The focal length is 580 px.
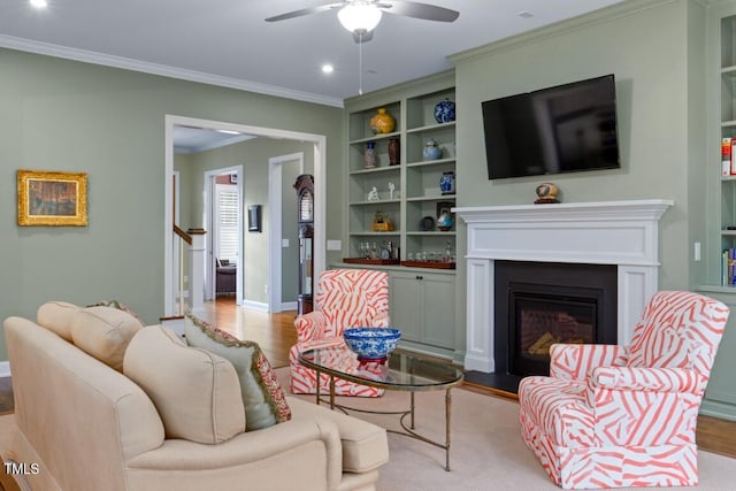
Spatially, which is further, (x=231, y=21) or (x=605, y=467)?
(x=231, y=21)

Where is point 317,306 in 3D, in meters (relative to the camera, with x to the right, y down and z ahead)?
(-0.42, 0.51, 4.86)

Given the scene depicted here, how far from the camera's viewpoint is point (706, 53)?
12.8ft

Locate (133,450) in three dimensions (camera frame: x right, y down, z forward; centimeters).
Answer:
(-66, 58, 164)

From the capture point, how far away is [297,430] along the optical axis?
1.87m

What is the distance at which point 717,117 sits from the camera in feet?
12.7

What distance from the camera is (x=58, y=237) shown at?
481 cm

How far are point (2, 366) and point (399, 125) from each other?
433cm

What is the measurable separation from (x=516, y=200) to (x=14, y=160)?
4.05 meters

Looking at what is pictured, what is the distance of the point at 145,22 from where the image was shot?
4211mm

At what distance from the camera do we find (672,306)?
291cm

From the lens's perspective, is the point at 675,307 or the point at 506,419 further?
the point at 506,419

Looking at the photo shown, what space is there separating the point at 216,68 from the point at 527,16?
283cm

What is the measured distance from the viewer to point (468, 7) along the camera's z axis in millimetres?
3965

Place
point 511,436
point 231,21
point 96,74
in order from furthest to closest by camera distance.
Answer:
point 96,74
point 231,21
point 511,436

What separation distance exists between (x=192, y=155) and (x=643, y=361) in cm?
904

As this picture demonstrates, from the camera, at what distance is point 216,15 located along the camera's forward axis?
4.08 metres

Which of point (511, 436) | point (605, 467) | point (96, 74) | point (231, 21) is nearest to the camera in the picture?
point (605, 467)

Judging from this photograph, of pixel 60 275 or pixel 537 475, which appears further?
pixel 60 275

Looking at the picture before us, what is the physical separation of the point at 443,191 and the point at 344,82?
4.96ft

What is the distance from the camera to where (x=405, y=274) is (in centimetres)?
575

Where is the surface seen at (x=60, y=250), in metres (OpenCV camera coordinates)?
(-2.57, 0.04, 4.82)

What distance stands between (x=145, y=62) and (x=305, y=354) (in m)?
3.29
